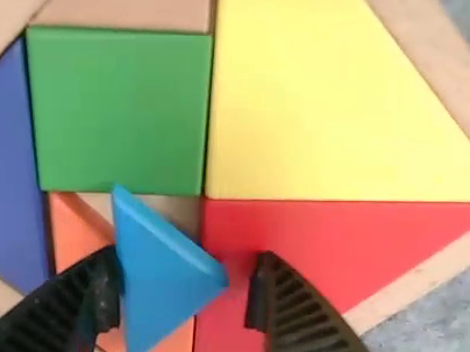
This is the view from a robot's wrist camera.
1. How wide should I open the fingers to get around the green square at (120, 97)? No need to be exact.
4 centimeters
